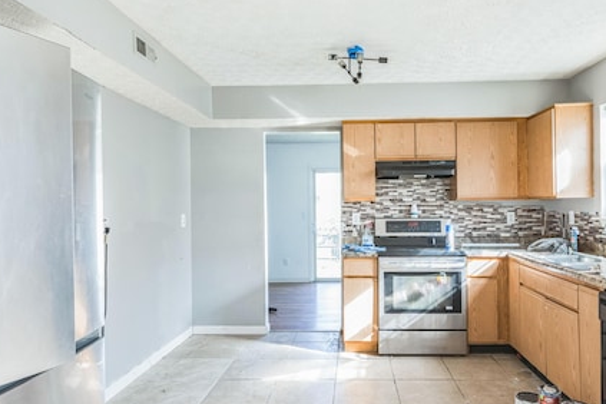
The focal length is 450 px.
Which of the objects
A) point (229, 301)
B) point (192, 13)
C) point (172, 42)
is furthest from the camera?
point (229, 301)

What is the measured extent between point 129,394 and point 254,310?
1600mm

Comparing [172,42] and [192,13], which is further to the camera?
[172,42]

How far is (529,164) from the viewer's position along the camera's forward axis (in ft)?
12.8

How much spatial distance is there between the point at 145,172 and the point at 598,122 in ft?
11.8

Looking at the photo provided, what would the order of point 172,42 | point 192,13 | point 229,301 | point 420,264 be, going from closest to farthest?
point 192,13 → point 172,42 → point 420,264 → point 229,301

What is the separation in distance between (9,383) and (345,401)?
7.01 feet

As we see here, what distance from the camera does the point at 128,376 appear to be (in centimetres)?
333

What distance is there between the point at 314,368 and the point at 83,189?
2524 millimetres

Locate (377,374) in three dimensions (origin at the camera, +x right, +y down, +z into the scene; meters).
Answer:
(0.58, 1.33, 3.35)

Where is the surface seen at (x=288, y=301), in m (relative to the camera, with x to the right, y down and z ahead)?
(-0.18, 1.36, 6.10)

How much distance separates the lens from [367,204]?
14.5ft

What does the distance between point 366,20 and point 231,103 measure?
184 cm

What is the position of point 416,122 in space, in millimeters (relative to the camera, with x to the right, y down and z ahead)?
(1062, -734, 4106)

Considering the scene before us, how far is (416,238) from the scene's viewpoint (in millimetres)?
4264

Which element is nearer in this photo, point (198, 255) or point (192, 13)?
point (192, 13)

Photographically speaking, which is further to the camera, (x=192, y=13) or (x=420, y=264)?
(x=420, y=264)

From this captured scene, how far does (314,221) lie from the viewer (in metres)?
7.55

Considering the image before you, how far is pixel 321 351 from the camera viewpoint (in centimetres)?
395

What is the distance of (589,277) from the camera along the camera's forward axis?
2.30m

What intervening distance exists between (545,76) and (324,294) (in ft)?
13.3

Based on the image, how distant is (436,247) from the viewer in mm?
4204

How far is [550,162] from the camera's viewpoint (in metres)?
3.47
